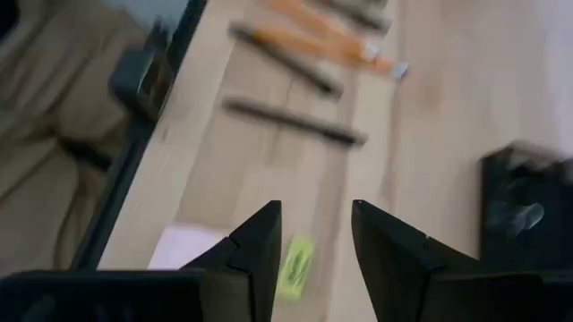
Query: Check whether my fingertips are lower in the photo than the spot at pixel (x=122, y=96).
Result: Yes
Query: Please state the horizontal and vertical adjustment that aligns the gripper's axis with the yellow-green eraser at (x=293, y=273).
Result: Left 0.6cm, down 11.4cm
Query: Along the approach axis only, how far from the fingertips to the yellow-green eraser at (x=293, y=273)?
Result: 9.4cm
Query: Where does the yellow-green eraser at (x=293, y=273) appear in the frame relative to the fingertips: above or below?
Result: Below
